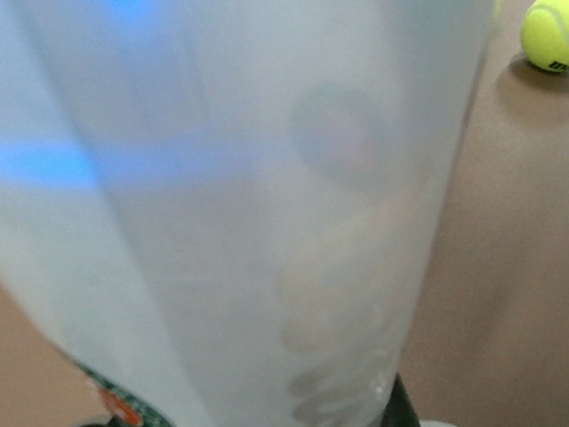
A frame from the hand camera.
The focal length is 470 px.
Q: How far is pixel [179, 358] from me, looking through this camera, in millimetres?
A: 81 mm.
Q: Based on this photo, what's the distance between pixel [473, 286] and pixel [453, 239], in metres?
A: 0.034 m.
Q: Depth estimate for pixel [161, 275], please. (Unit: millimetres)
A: 72 mm.
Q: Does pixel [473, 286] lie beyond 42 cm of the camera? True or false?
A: False.
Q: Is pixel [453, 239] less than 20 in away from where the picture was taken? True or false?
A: True.
